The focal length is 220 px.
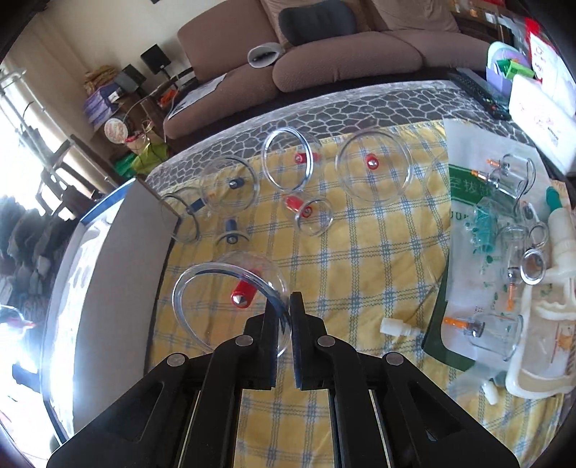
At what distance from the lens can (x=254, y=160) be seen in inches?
13.21

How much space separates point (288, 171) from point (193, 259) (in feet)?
0.565

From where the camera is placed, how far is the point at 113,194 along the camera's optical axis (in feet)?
0.920

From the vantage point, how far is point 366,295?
17.2 cm

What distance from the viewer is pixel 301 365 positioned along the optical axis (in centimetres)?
7.1

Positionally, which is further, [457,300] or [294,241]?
[294,241]

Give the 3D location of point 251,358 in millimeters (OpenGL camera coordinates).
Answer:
(-12, -45, -75)

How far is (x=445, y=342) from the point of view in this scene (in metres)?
0.115

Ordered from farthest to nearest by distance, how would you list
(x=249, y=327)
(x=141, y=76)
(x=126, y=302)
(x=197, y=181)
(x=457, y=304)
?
(x=141, y=76) > (x=197, y=181) > (x=126, y=302) > (x=457, y=304) > (x=249, y=327)

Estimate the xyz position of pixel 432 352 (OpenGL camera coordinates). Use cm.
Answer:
(10.4, -7.9, -11.3)

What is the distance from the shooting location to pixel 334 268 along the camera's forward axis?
19.7 centimetres

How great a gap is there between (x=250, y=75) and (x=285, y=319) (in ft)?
3.335

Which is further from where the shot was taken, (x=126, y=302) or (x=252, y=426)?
(x=126, y=302)

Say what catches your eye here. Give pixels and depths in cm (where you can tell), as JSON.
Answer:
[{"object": "red valve", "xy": [244, 290], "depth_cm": 13.7}, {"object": "green packet", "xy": [485, 230]}, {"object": "brown sofa", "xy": [324, 54], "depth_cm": 64.1}, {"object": "yellow checked cloth", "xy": [378, 252], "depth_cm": 18.7}]

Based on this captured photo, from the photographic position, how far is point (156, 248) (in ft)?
0.889

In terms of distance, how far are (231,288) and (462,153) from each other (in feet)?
1.026

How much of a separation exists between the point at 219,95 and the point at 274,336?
100.3 cm

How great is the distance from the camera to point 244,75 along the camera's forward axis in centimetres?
78.1
